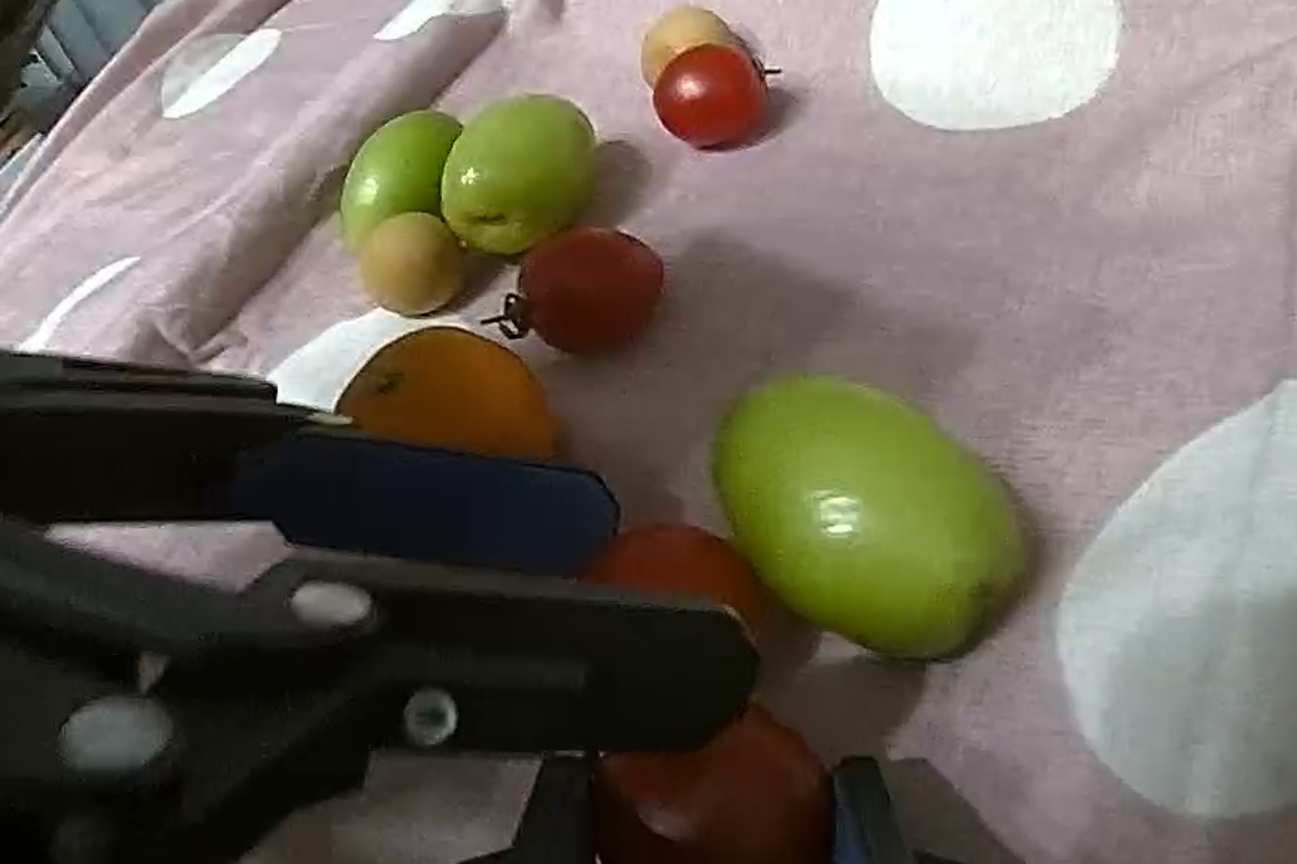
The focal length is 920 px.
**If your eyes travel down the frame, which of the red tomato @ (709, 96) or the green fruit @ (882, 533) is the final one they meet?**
The green fruit

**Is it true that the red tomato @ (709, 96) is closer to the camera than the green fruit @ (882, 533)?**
No

